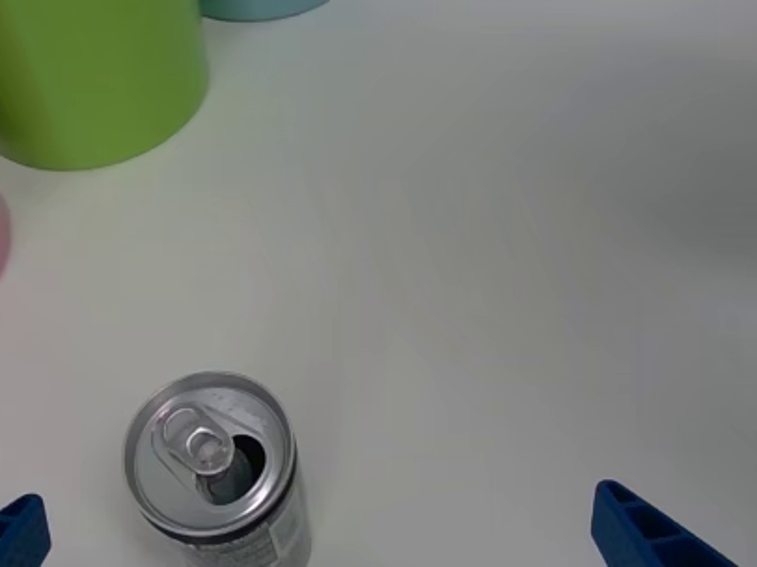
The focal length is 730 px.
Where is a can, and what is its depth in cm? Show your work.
Pixel: (226, 470)
Opposite edges: (147, 516), (297, 466)
Size in pixels = √((297 − 147)² + (516 − 466)²) = 158 px
True size ≈ 4.6 cm
Distance = focal length × true size / size in pixels = 730 × 4.6 / 158 = 21.3 cm
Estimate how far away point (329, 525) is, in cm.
30.7
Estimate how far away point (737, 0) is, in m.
0.49
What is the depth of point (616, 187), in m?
0.40
